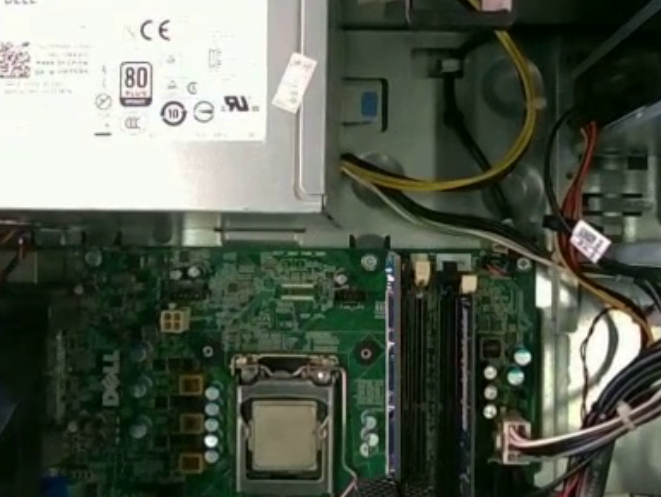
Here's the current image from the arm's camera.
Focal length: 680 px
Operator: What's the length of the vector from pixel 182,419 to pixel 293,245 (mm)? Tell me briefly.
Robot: The real-world distance between pixel 182,419 and pixel 293,245 is approximately 95 mm.
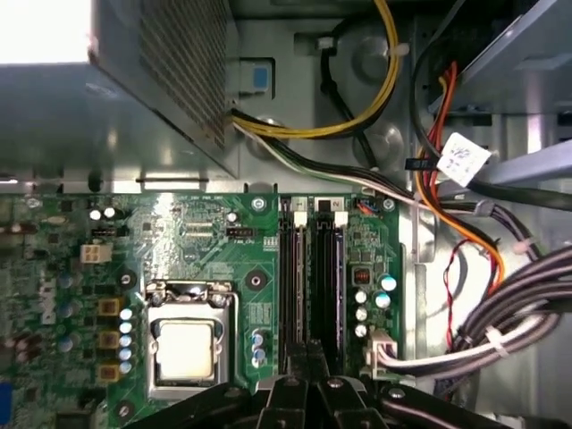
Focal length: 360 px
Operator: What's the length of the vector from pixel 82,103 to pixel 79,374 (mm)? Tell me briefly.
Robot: The real-world distance between pixel 82,103 and pixel 79,374 is approximately 181 mm.
